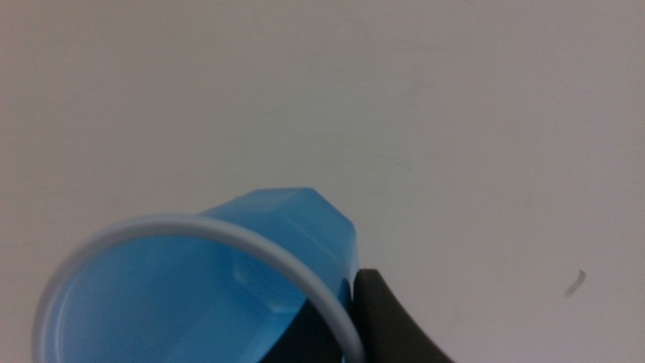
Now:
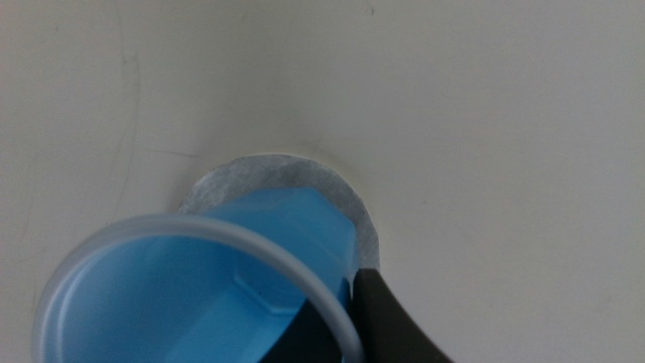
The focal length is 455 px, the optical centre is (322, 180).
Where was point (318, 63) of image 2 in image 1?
out of view
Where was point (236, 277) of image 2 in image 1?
moved
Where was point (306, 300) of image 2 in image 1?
on the gripper
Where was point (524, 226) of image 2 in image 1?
[68, 177]
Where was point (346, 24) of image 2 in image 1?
out of view
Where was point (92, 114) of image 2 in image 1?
out of view
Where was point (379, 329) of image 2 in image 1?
on the gripper
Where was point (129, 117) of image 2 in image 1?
out of view
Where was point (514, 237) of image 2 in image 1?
[66, 187]
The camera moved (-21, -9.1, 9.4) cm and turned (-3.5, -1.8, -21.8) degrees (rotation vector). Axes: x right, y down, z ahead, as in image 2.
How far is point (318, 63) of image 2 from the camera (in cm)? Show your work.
Same point in image 1: out of view, so can't triangulate
Depth by eye ≈ 18.3 cm
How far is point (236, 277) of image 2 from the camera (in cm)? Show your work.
Same point in image 1: it moved, so can't triangulate
Depth by eye ≈ 17.4 cm
